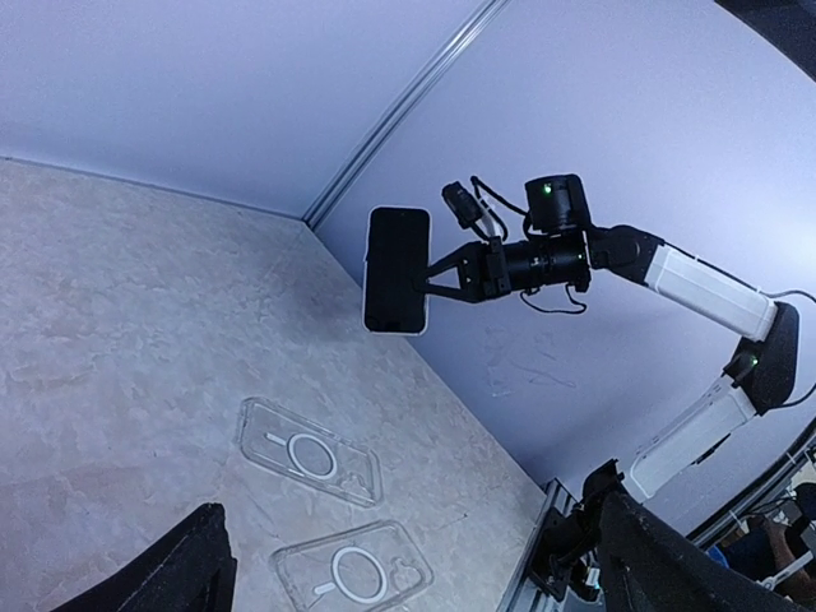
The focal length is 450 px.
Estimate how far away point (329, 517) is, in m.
0.37
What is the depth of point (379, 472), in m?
0.46
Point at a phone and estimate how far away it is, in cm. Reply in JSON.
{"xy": [395, 309], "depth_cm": 49.1}
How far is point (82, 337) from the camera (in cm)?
31.2
